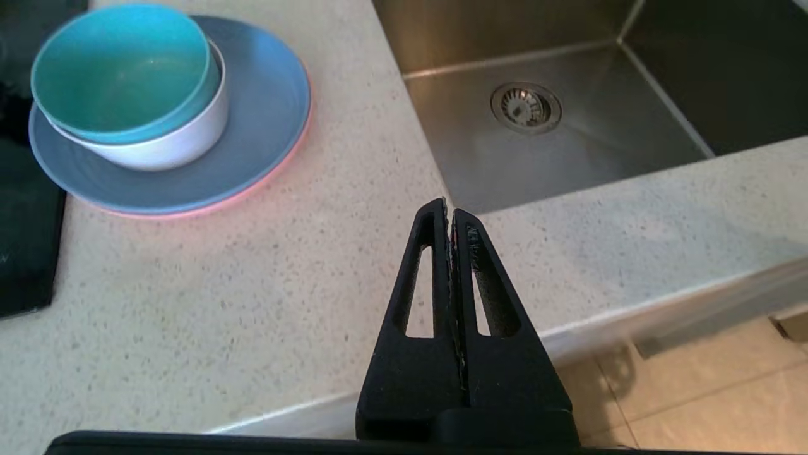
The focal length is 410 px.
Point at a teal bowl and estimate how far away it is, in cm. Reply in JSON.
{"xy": [124, 73], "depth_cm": 33.8}
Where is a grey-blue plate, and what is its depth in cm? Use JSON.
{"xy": [267, 79], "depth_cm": 37.5}
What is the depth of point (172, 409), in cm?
25.2
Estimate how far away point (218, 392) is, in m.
0.26
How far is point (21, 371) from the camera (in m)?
0.26
